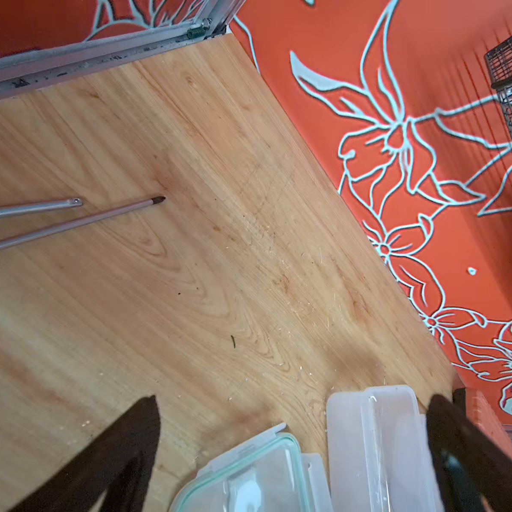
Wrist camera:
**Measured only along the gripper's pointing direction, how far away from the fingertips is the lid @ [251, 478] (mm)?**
86mm

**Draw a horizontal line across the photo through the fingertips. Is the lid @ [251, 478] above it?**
no

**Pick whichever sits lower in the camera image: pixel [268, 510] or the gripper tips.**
pixel [268, 510]

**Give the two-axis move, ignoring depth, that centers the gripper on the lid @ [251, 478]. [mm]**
35mm left and 213mm down

